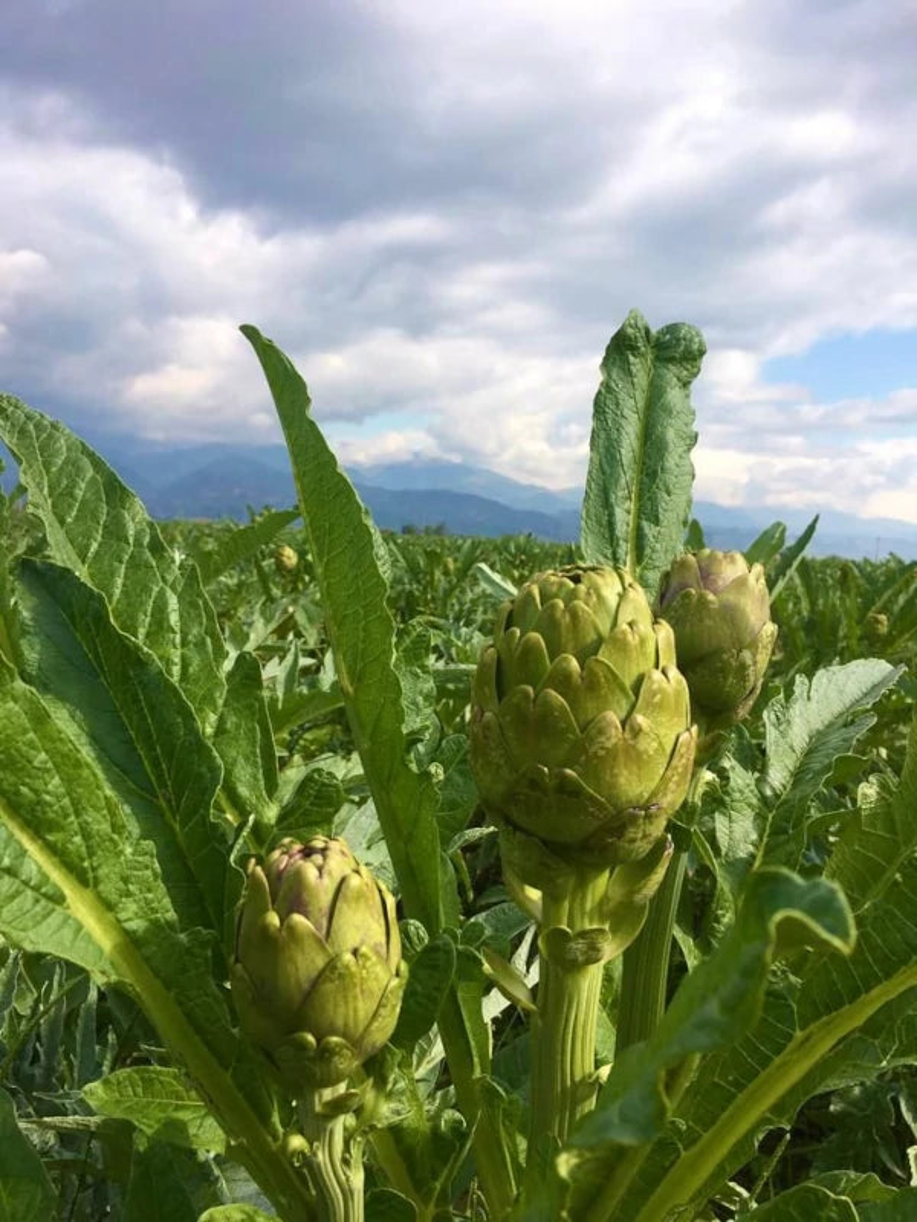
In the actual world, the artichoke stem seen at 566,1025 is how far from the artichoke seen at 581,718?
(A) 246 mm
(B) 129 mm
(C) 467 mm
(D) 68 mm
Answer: B
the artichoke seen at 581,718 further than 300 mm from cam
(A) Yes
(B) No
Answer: A
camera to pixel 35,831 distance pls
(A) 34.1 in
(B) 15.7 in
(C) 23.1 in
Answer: C
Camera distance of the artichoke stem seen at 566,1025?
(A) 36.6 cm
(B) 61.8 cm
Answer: B
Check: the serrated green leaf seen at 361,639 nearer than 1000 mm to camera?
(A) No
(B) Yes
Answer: B
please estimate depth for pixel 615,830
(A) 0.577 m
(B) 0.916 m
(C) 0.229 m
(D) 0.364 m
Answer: A
